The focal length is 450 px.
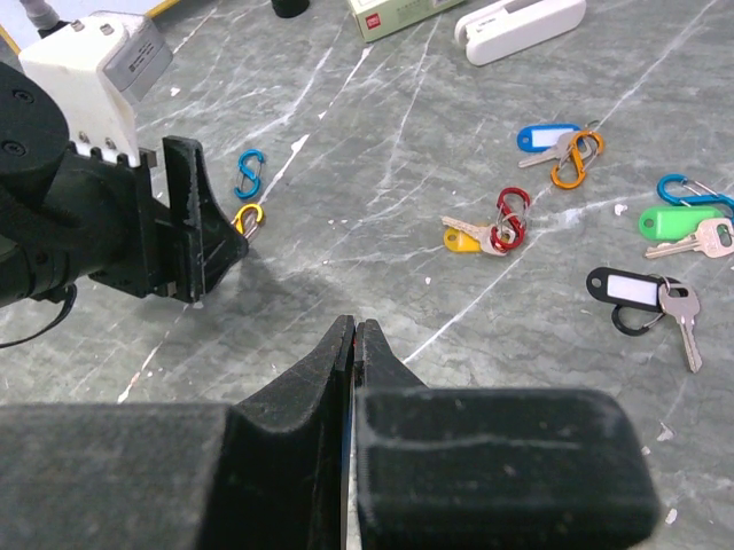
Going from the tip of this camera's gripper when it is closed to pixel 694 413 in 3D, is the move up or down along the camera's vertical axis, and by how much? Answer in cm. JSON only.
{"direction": "down", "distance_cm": 6.2}

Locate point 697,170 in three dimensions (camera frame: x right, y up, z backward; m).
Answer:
(0.224, 0.071, -0.309)

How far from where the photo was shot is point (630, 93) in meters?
0.349

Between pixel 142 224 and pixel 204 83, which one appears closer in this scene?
pixel 142 224

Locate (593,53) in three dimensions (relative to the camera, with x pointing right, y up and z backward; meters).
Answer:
(0.183, 0.184, -0.375)

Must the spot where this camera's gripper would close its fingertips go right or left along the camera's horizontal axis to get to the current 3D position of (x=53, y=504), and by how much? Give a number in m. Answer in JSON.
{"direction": "left", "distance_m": 0.018}

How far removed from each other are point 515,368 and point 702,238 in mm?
145

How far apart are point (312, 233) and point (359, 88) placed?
0.506 feet

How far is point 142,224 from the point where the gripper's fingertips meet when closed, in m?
0.163

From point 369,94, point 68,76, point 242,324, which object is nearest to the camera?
point 68,76

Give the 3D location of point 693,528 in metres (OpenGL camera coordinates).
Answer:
(0.161, -0.130, -0.226)

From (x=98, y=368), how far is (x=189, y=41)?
0.372 m

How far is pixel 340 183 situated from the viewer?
0.371m

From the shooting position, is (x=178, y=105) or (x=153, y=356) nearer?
(x=153, y=356)

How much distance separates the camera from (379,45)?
0.435 meters

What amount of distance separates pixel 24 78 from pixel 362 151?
24.8 cm

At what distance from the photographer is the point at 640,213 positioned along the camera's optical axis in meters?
0.305

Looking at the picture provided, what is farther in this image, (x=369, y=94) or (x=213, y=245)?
(x=369, y=94)

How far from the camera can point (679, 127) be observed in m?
0.327

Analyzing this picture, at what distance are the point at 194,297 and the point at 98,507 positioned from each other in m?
0.272

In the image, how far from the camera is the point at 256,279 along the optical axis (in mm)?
348

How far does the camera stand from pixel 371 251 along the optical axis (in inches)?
13.25

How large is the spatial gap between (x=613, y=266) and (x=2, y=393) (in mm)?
464

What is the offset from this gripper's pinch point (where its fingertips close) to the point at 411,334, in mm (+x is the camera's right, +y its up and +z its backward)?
(27, -25, -153)

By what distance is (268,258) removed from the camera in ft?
1.159

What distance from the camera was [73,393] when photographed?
0.338 metres

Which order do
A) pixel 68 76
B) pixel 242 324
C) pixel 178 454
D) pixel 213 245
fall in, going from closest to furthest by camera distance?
pixel 178 454 < pixel 68 76 < pixel 213 245 < pixel 242 324
